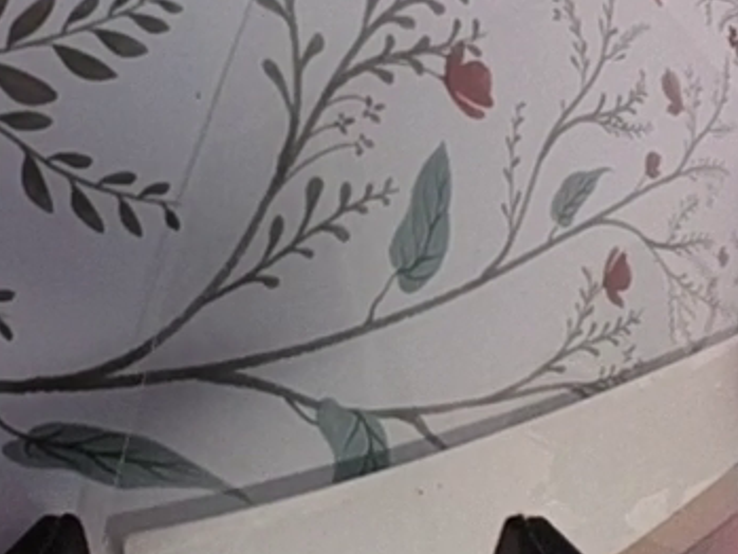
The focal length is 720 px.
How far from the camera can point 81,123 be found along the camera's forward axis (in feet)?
0.33

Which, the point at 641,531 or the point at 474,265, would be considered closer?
the point at 474,265

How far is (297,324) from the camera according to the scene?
0.407ft

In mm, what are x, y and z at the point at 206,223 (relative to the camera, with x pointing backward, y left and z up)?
(-113, 26, 8)

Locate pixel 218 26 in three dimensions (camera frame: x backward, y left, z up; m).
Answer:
(-0.114, 0.025, 0.042)

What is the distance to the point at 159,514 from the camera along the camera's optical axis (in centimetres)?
10.7

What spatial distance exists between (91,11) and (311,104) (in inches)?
1.70

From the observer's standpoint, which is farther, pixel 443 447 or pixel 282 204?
pixel 443 447

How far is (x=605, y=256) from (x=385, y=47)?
0.09m

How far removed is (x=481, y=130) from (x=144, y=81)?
0.08 metres

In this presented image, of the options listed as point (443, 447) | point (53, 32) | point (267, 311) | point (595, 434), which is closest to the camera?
point (53, 32)

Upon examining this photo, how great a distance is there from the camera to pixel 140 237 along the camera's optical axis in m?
0.11

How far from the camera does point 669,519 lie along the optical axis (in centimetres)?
21.6

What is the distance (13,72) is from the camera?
0.09 meters

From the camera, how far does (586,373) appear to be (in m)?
0.18

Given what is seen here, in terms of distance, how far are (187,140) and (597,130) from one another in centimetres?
12.2

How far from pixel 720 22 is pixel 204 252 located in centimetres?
24.5

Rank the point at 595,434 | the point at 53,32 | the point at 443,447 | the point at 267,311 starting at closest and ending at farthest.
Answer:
the point at 53,32, the point at 267,311, the point at 443,447, the point at 595,434

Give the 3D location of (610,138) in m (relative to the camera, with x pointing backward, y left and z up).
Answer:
(-0.193, -0.068, 0.037)

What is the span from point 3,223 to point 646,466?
18.6cm

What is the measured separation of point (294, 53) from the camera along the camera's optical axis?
12.5cm

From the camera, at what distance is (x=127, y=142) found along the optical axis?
4.11 inches
